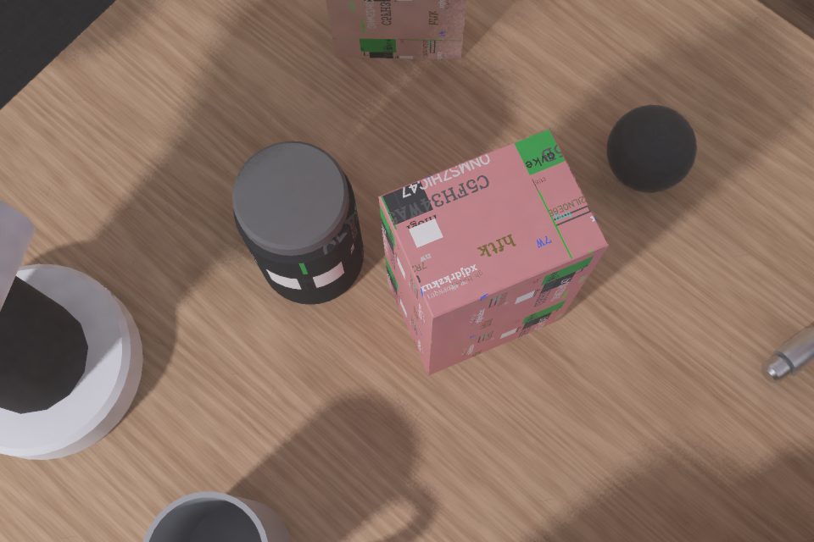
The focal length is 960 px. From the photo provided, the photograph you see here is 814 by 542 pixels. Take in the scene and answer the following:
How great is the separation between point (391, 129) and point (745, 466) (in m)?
0.317

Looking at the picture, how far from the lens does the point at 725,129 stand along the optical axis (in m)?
0.653

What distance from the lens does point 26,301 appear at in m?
0.495

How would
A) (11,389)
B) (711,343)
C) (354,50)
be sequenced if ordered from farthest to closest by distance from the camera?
(354,50), (711,343), (11,389)

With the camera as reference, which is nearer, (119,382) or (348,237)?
(348,237)

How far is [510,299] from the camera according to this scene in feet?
1.592

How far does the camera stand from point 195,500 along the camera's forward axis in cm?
50.4

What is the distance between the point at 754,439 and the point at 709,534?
66 mm

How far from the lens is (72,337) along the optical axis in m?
0.553

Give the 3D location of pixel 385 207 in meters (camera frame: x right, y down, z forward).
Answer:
(-0.011, -0.031, 0.465)

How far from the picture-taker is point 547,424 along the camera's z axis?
600 millimetres

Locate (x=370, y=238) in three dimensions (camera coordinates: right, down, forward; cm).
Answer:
(-2.4, -2.2, 63.4)

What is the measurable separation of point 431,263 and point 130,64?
328 mm

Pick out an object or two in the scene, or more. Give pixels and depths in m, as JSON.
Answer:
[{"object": "ball", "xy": [651, 148], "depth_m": 0.591}, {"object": "box", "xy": [488, 249], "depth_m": 0.459}]

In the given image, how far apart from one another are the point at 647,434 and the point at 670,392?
1.21 inches

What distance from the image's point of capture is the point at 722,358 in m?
0.610

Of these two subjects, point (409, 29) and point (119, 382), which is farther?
point (409, 29)

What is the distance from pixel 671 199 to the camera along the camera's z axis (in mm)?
640
